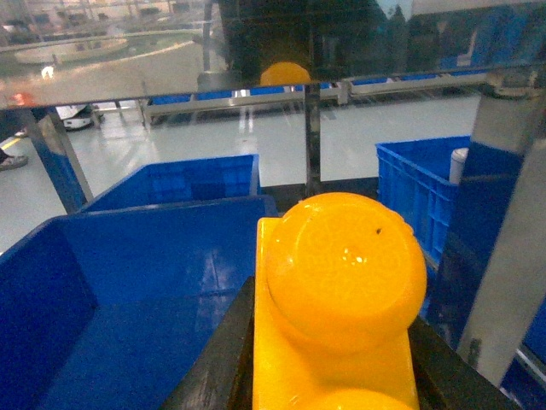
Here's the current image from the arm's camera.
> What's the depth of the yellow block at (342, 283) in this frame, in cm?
6.0cm.
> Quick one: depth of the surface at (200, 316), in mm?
545mm.
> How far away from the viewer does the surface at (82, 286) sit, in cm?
56.7cm.
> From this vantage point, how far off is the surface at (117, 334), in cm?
52.7cm.
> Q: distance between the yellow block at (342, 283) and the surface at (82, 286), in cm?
62.0cm.
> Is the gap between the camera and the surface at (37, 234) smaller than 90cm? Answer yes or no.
Yes.
